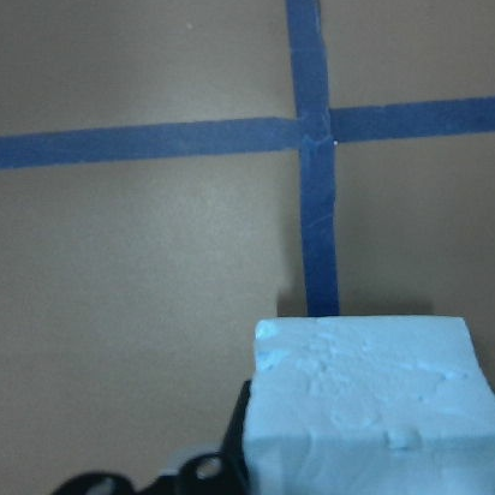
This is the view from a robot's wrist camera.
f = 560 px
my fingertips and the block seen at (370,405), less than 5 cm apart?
yes

